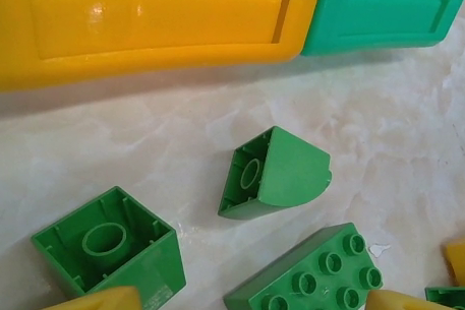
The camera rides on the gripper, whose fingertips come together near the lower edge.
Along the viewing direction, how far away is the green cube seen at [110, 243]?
12.8 centimeters

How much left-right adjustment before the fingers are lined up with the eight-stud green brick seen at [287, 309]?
right 1.2 centimeters

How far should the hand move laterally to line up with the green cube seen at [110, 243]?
left 4.6 centimeters

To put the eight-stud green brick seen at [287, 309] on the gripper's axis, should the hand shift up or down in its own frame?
down

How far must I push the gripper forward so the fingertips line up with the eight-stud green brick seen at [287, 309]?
3.7 centimeters

